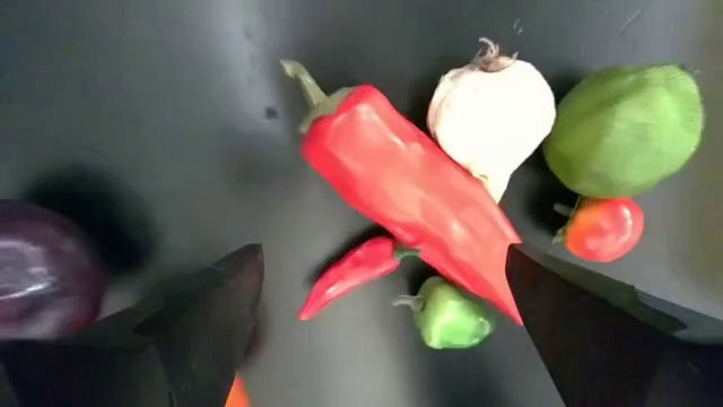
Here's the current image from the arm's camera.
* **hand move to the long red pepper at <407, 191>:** 1 cm to the right, 1 cm up, 3 cm forward.
